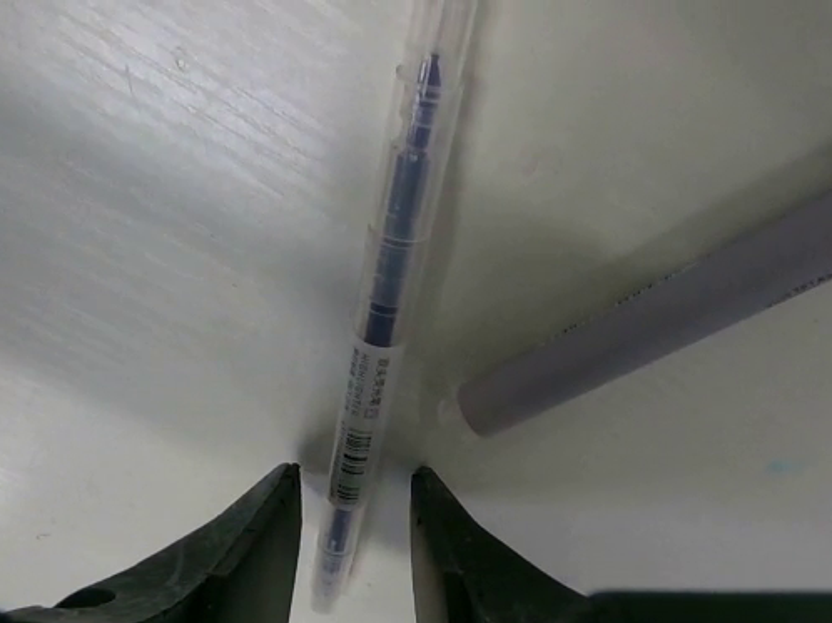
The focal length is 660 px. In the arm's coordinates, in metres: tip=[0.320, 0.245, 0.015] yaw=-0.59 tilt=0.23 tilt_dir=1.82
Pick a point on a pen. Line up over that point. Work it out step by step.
Pen: at (433, 70)
Where the gripper would land: (353, 480)
Error right in the picture: about 0.015 m
Error up in the picture: about 0.087 m
Picture right, in the arm's axes = (cos(yaw), sin(yaw)) = (cos(-0.59), sin(-0.59)) = (0.831, -0.556)
Picture up, in the arm's axes = (-sin(yaw), cos(yaw)) = (0.556, 0.831)
Move = error right * picture right + error up * picture up = 0.015 * (0.831, -0.556) + 0.087 * (0.556, 0.831) = (0.061, 0.064) m
New position = tip + move = (0.320, 0.245) + (0.061, 0.064) = (0.381, 0.309) m
Distance to move = sqrt(0.061^2 + 0.064^2) = 0.088 m
Already lined up (within 0.02 m)? 0.088 >= 0.02, so no
